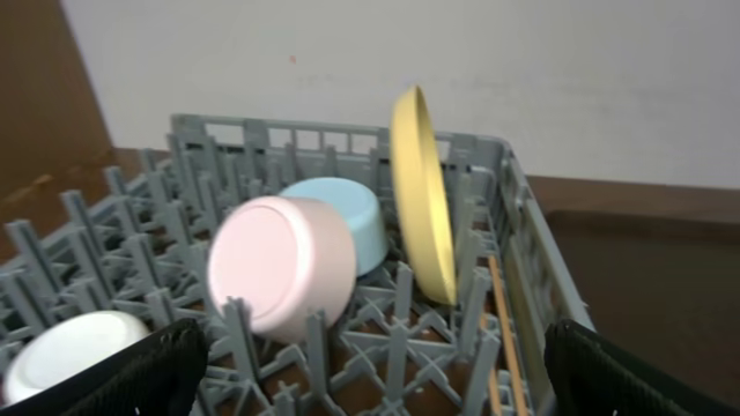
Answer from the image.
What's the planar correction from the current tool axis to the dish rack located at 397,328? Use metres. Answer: right 0.016 metres; down 0.097 metres
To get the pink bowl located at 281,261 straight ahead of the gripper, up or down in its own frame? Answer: down
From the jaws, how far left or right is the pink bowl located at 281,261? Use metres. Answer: left 0.063 metres
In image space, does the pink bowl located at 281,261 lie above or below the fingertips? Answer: above
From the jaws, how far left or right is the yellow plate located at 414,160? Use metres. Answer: right 0.027 metres
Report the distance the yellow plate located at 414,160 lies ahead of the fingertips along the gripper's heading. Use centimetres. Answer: 15.9 centimetres
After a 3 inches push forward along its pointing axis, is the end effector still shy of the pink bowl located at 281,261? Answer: yes
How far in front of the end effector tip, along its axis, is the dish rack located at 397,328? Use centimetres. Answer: 10.5 centimetres
